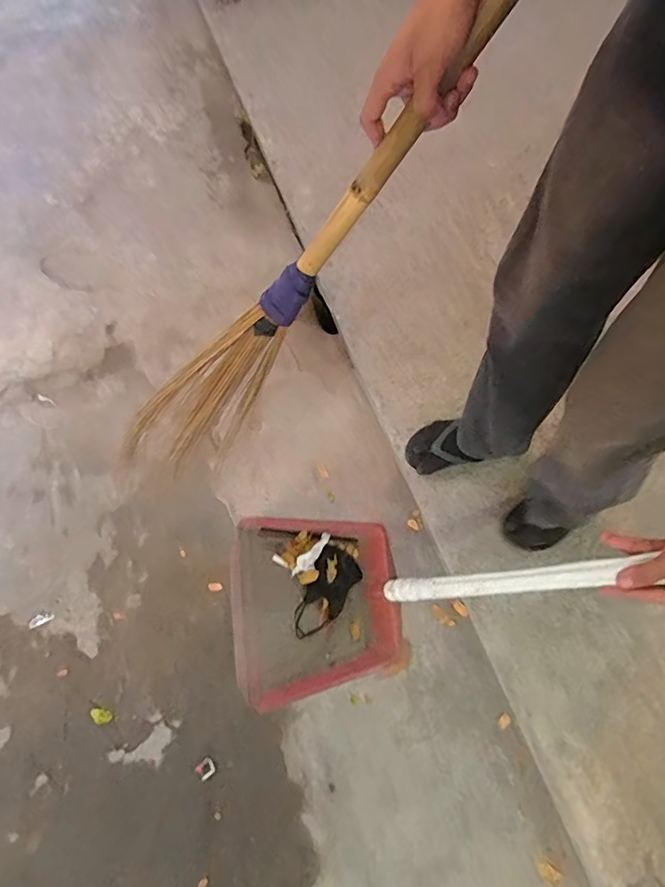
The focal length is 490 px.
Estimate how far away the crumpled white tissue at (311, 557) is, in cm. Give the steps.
Edge pixels: (321, 534), (298, 575)
True size ~ 7.5 cm
Size in the image = sqrt((321 - 298)**2 + (575 - 534)**2) = 47 px
Depth = focal length * true size / size in the image = 490 * 7.5 / 47 = 78.2 cm
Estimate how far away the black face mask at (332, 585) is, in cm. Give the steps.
Edge pixels: (350, 552), (298, 639)
True size ~ 16.4 cm
Size in the image = sqrt((350 - 298)**2 + (639 - 552)**2) = 101 px
Depth = focal length * true size / size in the image = 490 * 16.4 / 101 = 79.6 cm
